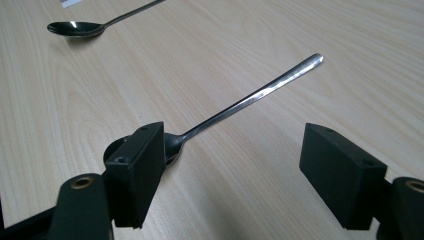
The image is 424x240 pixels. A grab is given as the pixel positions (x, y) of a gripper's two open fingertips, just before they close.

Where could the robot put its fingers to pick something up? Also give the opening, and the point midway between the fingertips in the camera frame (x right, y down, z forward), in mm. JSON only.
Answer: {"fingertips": [[77, 19], [81, 53]], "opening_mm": 63, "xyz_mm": [-141, -90, 230]}

